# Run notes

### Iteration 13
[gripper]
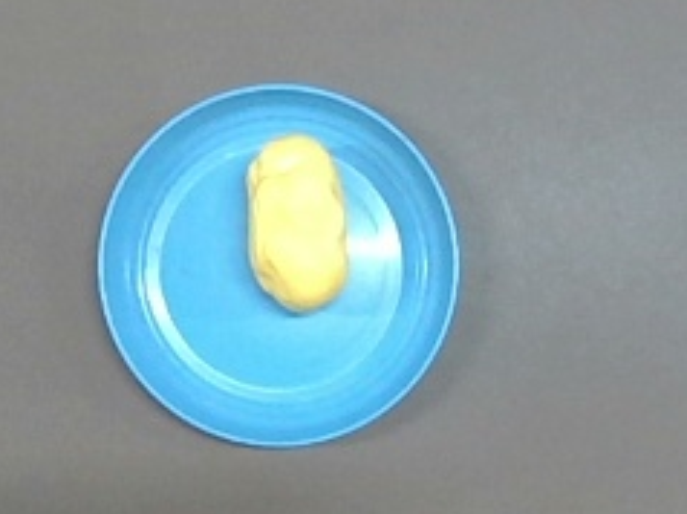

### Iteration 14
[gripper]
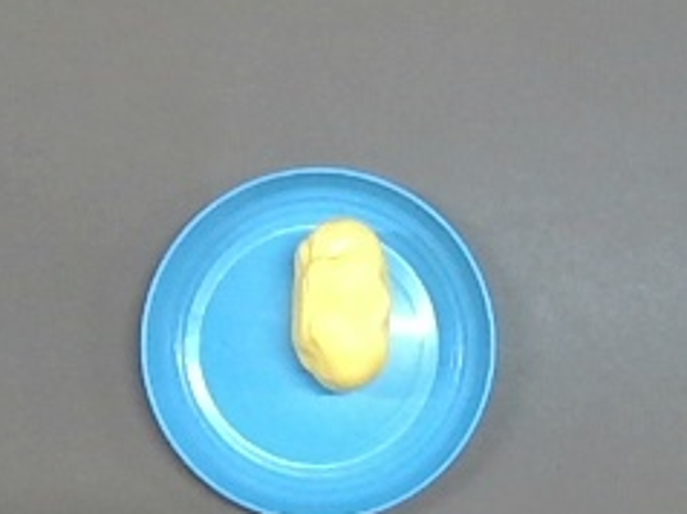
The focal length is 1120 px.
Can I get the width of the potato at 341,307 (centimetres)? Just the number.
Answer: 5.4
